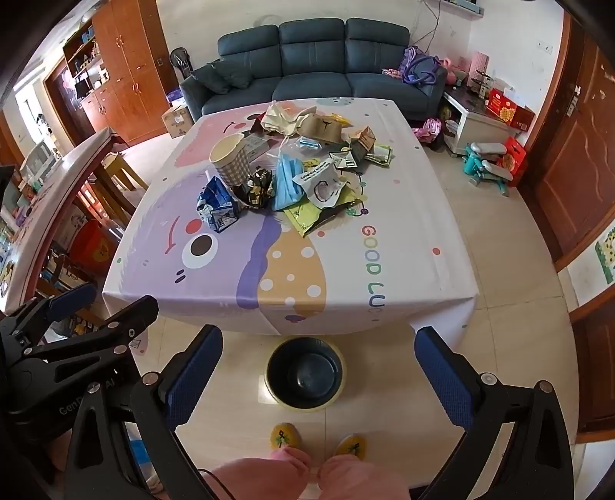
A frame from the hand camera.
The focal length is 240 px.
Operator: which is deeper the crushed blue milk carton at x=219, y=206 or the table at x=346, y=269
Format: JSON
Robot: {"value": "crushed blue milk carton"}
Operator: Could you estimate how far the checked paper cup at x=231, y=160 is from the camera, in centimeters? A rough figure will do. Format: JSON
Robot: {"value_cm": 35}
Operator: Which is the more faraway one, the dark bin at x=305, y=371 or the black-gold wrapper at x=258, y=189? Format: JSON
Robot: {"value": "dark bin"}
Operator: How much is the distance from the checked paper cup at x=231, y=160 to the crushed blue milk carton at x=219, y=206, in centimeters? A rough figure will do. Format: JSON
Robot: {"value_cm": 8}
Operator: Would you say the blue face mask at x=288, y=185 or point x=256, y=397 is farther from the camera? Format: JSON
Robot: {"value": "point x=256, y=397"}
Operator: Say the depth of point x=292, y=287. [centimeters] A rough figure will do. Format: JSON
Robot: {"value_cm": 31}
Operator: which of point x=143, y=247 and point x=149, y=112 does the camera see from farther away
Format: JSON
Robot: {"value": "point x=149, y=112"}
